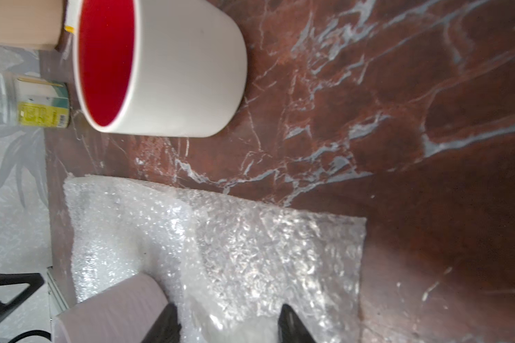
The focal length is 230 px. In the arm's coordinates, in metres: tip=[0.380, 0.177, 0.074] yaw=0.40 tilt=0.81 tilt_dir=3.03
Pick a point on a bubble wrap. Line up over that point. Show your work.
Bubble wrap: pixel (234, 255)
Where the gripper would land: (300, 260)
Offset right in the image ≈ -0.053 m
Offset up in the image ≈ -0.012 m (as if seen from straight overhead; perspective puts the point's pixel above the landing spot)
Image right, in the arm's axes = (cos(yaw), sin(yaw)) = (cos(0.40), sin(0.40)) = (0.921, 0.389)
Image up, in the arm's axes = (-sin(yaw), cos(yaw)) = (-0.389, 0.921)
Move = offset right × image right + offset up × image up = -0.053 × (0.921, 0.389) + (-0.012) × (-0.389, 0.921) = (-0.044, -0.032) m
Goal = tip + move = (0.380, 0.177) + (-0.044, -0.032) = (0.336, 0.145) m
Distance to move = √((-0.044)² + (-0.032)²) = 0.054 m
Lined up already (within 0.02 m)? 0.054 ≥ 0.02, so no
